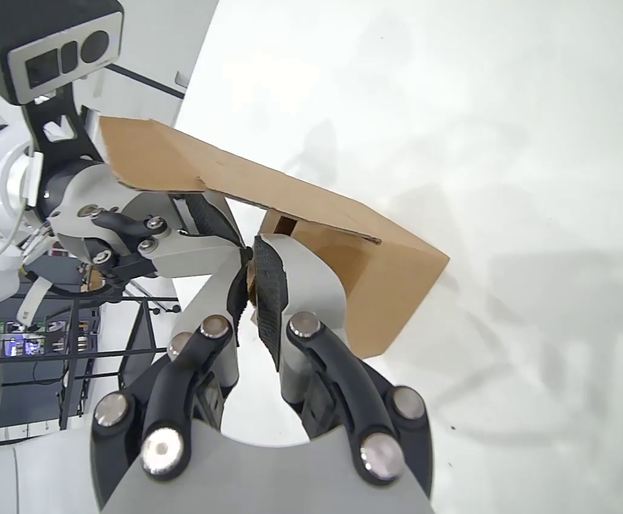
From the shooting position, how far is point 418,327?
194 mm

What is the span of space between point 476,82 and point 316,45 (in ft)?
0.605

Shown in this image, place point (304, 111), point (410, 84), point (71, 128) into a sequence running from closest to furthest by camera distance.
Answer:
point (71, 128) < point (410, 84) < point (304, 111)

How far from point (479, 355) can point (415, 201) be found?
102 mm

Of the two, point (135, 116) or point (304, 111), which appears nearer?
point (304, 111)

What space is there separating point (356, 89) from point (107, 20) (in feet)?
0.620

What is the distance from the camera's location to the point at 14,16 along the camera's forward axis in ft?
0.313

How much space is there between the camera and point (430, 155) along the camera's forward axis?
7.86 inches

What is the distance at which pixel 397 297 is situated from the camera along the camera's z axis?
17.4 centimetres

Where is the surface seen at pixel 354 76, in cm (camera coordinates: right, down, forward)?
(3.7, -15.8, 25.4)

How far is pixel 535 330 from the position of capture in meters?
0.151

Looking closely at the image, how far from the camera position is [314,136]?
0.282 meters

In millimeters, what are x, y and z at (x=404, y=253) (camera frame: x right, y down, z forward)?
(47, -2, 156)

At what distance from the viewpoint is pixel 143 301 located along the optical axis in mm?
1430

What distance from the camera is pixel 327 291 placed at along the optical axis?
95 millimetres

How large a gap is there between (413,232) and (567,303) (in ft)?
0.295

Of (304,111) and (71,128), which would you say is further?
(304,111)

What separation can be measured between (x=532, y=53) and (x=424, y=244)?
12.1 centimetres

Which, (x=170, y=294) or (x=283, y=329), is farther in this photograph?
(x=170, y=294)

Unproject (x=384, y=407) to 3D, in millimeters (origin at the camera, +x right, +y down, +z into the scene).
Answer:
(17, 36, 69)

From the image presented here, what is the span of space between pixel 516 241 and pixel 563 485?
4.67 inches

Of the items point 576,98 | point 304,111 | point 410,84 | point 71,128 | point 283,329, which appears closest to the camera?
point 283,329

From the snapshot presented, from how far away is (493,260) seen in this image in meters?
0.168
